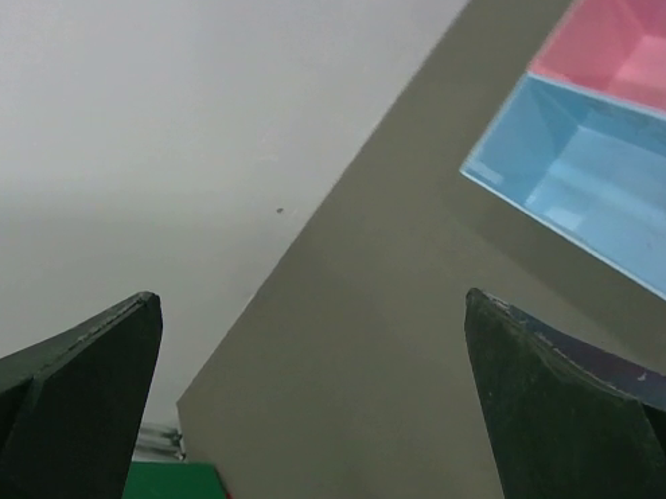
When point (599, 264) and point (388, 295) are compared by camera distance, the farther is point (388, 295).
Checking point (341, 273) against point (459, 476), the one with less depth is point (459, 476).
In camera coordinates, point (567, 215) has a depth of 36 centimetres.
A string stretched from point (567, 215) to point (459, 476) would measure 19 centimetres.
